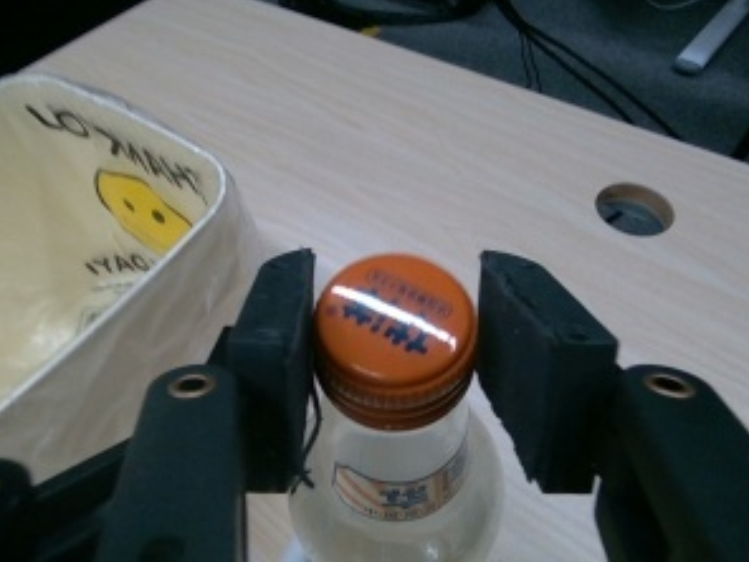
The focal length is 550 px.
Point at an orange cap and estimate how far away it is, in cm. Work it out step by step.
Position in the image: (396, 315)
Edge pixels: (394, 254), (394, 429)
Apparent size = 429 − 254 = 175 px
True size ≈ 3.0 cm
Depth = focal length × true size ÷ apparent size = 550 × 3.0 ÷ 175 = 9.4 cm
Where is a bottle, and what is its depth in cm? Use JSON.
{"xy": [428, 449], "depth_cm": 9.4}
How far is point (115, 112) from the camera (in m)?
0.242
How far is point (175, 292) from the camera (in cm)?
19.3
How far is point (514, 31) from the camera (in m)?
1.644
